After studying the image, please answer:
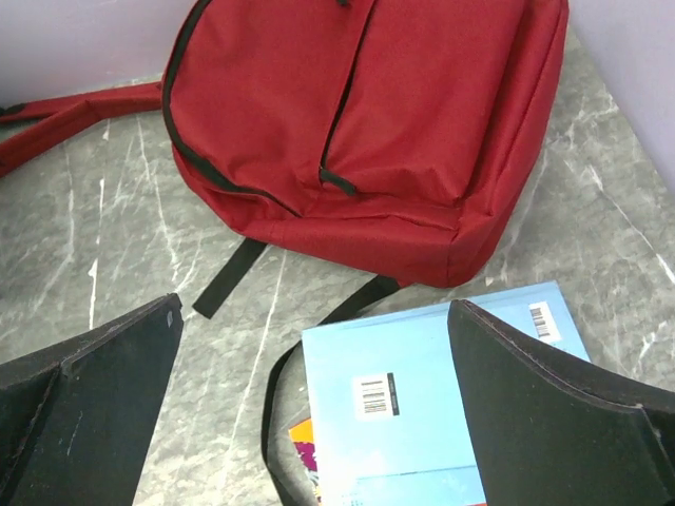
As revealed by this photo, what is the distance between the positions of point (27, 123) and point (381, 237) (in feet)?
1.768

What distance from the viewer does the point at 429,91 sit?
416 millimetres

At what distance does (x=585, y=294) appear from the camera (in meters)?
0.420

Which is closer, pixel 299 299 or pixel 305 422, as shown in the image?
pixel 305 422

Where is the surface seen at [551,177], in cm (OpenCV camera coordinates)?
(22.1, -7.8, 47.6)

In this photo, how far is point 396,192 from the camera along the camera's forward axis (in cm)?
41.3

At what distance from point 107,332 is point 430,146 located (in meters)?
0.336

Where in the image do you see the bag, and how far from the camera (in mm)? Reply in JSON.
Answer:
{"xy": [370, 116], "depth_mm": 433}

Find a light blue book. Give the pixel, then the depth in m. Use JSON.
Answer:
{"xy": [423, 411], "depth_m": 0.342}

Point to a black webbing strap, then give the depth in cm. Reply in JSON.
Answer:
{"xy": [268, 408], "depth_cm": 40.6}

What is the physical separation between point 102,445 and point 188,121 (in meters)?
0.437

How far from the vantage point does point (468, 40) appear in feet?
1.350

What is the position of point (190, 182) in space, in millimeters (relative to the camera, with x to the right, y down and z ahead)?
(-164, -78, 506)

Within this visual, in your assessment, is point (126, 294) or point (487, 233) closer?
point (487, 233)

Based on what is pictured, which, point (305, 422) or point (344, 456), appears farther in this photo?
point (305, 422)

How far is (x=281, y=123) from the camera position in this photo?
0.508 meters

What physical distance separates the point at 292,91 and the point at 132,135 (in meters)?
0.223

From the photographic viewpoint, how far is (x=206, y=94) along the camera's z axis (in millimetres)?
491

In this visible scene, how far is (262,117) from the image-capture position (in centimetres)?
50.4

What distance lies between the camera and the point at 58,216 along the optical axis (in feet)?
1.760
